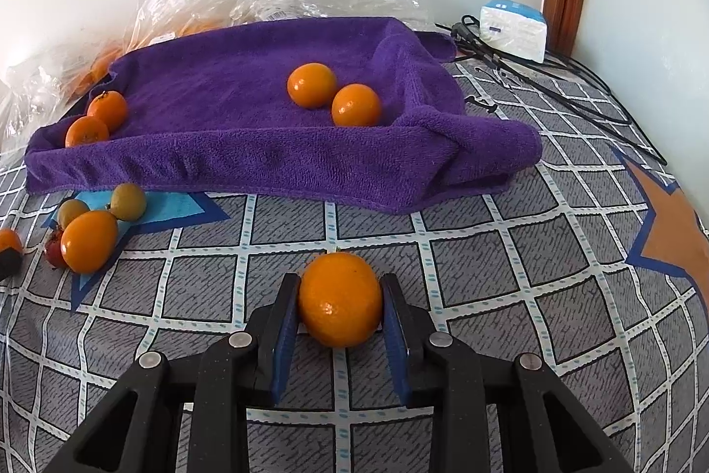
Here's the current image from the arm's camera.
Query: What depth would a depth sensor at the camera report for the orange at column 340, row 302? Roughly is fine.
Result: Roughly 96 mm
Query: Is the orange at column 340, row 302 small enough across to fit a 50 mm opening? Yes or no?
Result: Yes
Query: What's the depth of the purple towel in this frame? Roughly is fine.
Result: Roughly 206 mm
